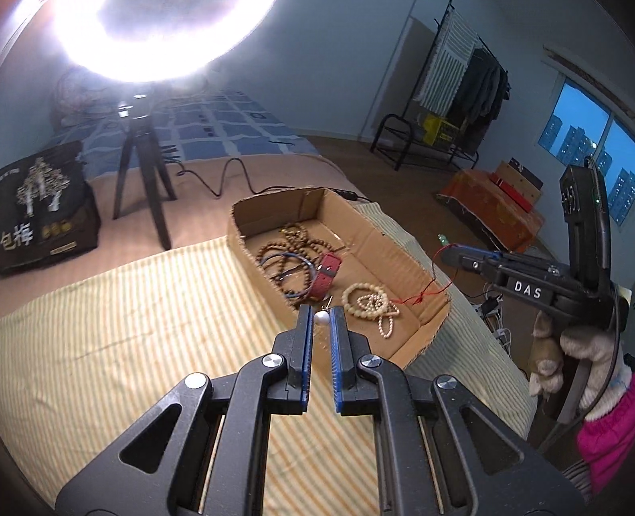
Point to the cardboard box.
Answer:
[399, 245]

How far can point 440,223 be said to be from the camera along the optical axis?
4.381 ft

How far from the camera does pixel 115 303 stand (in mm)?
207

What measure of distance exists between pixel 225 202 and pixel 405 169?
1.78 meters

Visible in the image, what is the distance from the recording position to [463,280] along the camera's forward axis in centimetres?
100.2

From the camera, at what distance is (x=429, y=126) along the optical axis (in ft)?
5.78

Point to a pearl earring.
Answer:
(322, 318)

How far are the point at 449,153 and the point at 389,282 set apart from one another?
231.4 cm

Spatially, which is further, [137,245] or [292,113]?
[292,113]

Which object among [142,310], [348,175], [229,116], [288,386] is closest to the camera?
[288,386]

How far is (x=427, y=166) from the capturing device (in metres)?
2.13

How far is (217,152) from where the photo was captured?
53.8 centimetres

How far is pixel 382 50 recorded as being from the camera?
1.39 m

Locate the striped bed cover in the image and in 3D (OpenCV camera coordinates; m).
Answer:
(118,318), at (-0.217, 0.068, 0.199)

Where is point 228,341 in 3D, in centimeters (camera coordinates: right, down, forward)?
(-9.1, 8.6, 23.1)

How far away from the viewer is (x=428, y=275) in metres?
0.29

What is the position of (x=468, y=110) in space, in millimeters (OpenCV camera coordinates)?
(1302, -1262, 1553)

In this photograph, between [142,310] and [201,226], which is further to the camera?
[201,226]

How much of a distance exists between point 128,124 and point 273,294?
0.27m

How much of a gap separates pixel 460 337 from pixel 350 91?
1943mm
